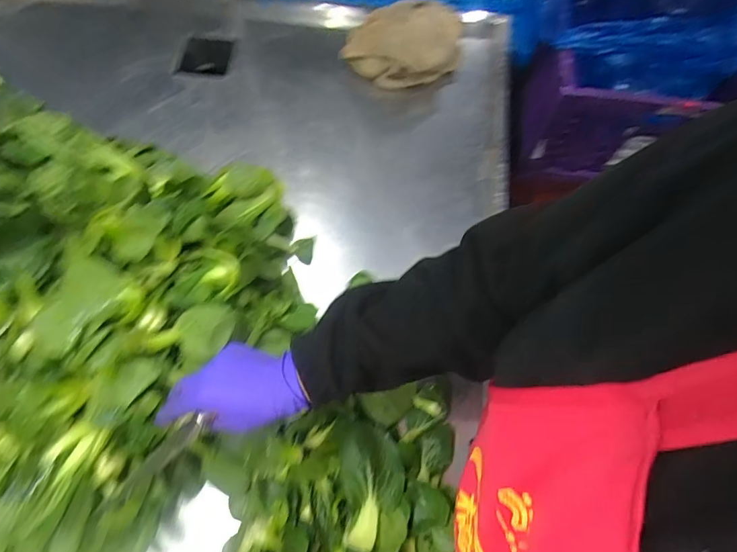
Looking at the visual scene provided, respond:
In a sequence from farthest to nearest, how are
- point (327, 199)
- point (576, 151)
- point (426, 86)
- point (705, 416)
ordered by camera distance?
point (576, 151), point (426, 86), point (327, 199), point (705, 416)

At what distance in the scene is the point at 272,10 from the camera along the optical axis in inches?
34.61

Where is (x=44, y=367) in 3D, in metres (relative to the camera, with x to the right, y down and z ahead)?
(-0.346, 0.098, 0.438)

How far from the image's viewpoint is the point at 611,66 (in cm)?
86.1

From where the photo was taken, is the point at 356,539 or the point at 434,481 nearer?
the point at 356,539

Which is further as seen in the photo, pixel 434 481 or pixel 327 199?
pixel 327 199

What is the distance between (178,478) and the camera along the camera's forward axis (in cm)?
48.9

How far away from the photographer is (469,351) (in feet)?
1.32

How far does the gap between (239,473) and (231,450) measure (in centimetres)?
2.9

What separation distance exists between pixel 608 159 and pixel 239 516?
3.040 ft

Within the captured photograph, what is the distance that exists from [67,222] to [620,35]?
3.131 feet

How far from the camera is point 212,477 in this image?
0.51 metres

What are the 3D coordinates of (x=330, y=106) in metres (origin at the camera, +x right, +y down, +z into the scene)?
(-0.070, -0.298, 0.779)

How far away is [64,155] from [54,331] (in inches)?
7.84

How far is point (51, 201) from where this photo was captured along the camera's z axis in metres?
0.47

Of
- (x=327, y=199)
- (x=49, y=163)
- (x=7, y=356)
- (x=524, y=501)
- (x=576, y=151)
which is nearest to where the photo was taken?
(x=524, y=501)

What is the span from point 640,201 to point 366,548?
0.41 m

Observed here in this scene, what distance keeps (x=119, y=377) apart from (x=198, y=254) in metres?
0.17

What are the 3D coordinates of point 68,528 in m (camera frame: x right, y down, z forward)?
(-0.312, 0.263, 0.420)

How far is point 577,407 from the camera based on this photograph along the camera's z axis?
0.809 ft

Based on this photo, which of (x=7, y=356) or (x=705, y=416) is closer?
(x=705, y=416)

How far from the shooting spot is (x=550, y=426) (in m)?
0.26

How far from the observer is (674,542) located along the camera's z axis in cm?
18.8
